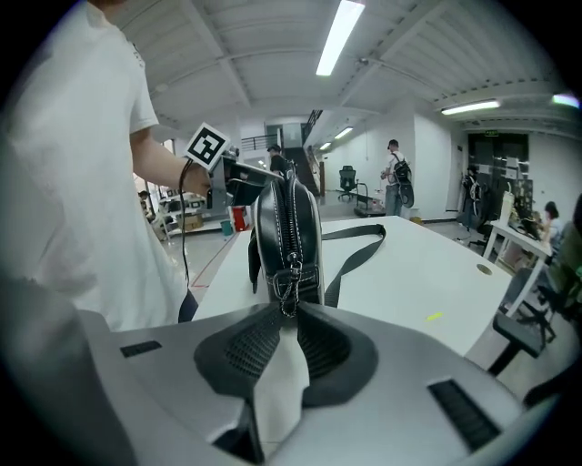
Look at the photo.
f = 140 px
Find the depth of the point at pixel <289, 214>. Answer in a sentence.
Seen from the camera, the point at pixel <289, 214> lies at a depth of 0.12 metres.
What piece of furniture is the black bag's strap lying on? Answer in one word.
Table
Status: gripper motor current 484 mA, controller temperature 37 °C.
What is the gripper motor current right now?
484 mA
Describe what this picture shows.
A gripper's view of a black bag with a strap on a white table, with a person in a white shirt holding a device with a square marker on the left and other people in the workspace behind.
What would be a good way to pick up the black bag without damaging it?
Grip it gently by its sides.
